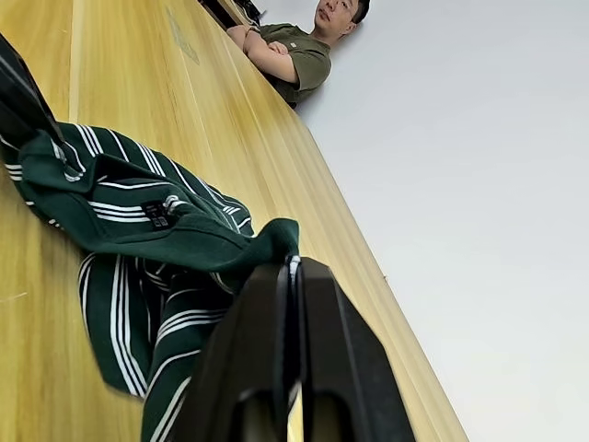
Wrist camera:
the spot at pixel (5, 130) distance from viewpoint (centimetres) = 15
the spot at pixel (34, 48) vs the spot at pixel (149, 307) closest = spot at pixel (149, 307)
far object the spot at pixel (310, 270) vs the spot at pixel (6, 308) = spot at pixel (6, 308)
the spot at pixel (6, 308)–the spot at pixel (34, 48) distance (centimetres) = 22
the spot at pixel (330, 184) depth value (centimetres) = 87
direct distance the spot at pixel (310, 270)–the spot at pixel (188, 187) (centimetres) = 20
